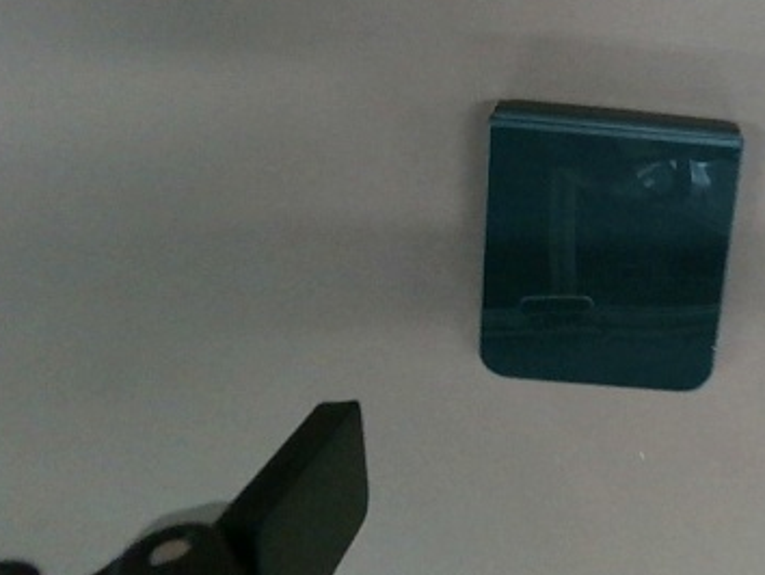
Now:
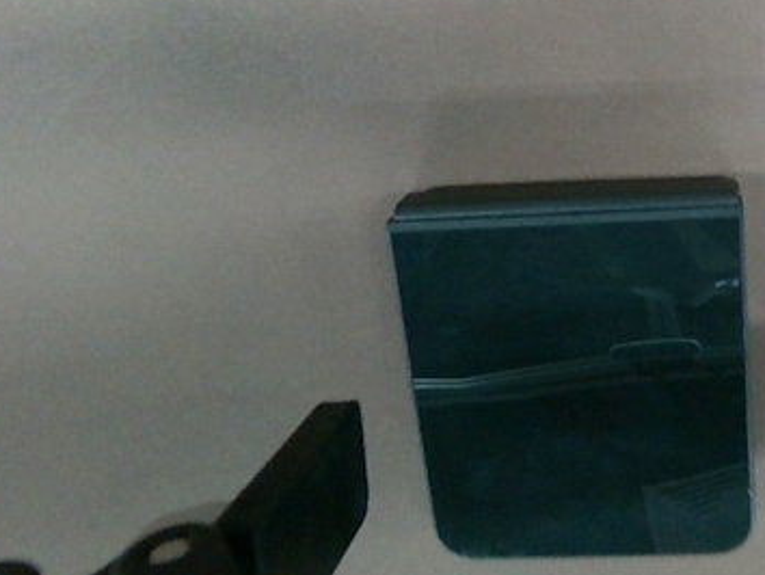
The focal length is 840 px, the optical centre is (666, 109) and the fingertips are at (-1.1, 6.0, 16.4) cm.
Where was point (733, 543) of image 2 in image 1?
[695, 385]
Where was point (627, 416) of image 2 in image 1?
[634, 283]
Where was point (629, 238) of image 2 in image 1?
[658, 153]
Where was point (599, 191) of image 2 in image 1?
[638, 118]
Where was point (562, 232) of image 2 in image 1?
[610, 142]
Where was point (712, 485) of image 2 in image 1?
[689, 338]
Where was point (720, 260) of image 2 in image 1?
[721, 178]
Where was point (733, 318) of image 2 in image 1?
[723, 221]
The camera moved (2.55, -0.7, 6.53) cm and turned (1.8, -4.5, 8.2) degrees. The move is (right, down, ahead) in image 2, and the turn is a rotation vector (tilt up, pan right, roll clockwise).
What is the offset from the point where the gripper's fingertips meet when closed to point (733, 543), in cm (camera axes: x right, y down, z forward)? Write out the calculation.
Same point in image 1: (695, 385)
Lens distortion: small
With the camera's turn undone = (695, 385) rotated by (-1.8, 4.5, -8.2) degrees = (804, 405)
Shift in y = 405 - 543 = -138 px
Pixels from centre = 405 - 109 = 296 px
Depth = (focal length * move down - pixels from centre * move ahead) / shift = (840 * (-0.7) - 296 * 6.53) / (-138) = (-588 - 1932.88) / (-138) = -2520.88 / (-138) = 18.3 cm
Right of the camera ~ 1.5 cm
Down from the camera ~ 9.6 cm
Offset = (right, down, depth) - fingertips = (1.5, 9.6, 18.3) - (-1.1, 6.0, 16.4) = (2.6, 3.6, 1.9) cm
Would closing now pinch that exact spot? no
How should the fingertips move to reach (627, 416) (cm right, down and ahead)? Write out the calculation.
Same point in image 1: (634, 283)
Lens distortion: small
With the camera's turn undone = (634, 283) rotated by (-1.8, 4.5, -8.2) degrees = (727, 309)
Shift in y = 309 - 416 = -107 px
Pixels from centre = 309 - 109 = 200 px
Depth = (focal length * move down - pixels from centre * move ahead) / shift = (840 * (-0.7) - 200 * 6.53) / (-107) = (-588 - 1306) / (-107) = -1894 / (-107) = 17.7 cm
Right of the camera = (x - centre x) * depth / focal length = (627 - 666) * 17.7 / 840 = -0.8 cm
Down from the camera = (y - centre y) * depth / focal length = (416 - 109) * 17.7 / 840 = 6.5 cm
Offset = (right, down, depth) - fingertips = (-0.8, 6.5, 17.7) - (-1.1, 6.0, 16.4) = (0.3, 0.5, 1.3) cm
Would closing now pinch that exact spot? maybe
